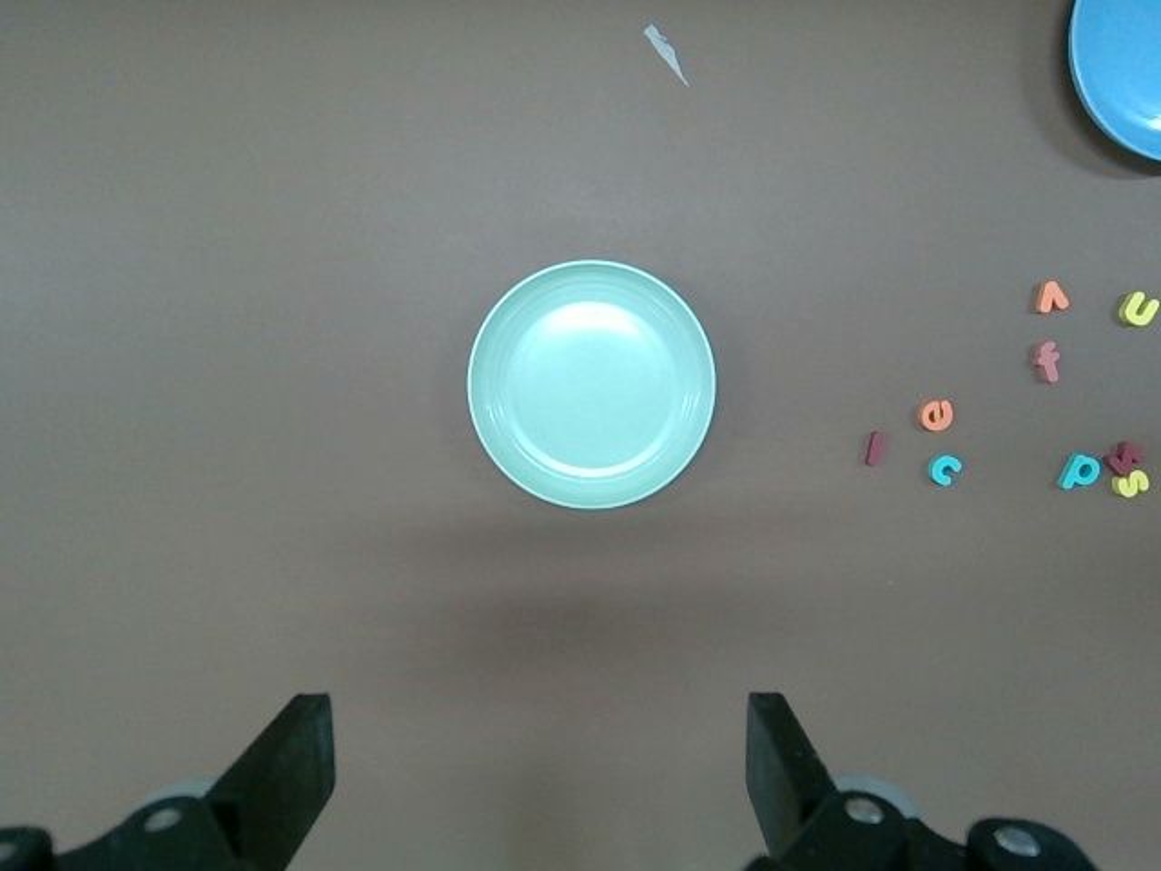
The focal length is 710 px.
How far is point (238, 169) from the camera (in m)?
0.56
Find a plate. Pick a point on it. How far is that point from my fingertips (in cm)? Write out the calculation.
Where the fingertips would meet: pixel (542, 709), depth ≈ 16.4 cm
Plate: pixel (590, 367), depth ≈ 57.4 cm
Forward = object depth - fingertip depth = 57.4 - 16.4 = 41.0 cm
Right of the fingertips ≈ 1.4 cm
Down from the fingertips ≈ -12.4 cm
Distance = sqrt(forward^2 + right^2 + down^2) = sqrt(41.0^2 + 1.4^2 + (-12.4)^2) = 42.9 cm
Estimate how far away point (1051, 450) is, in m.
0.58
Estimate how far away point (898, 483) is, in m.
0.59
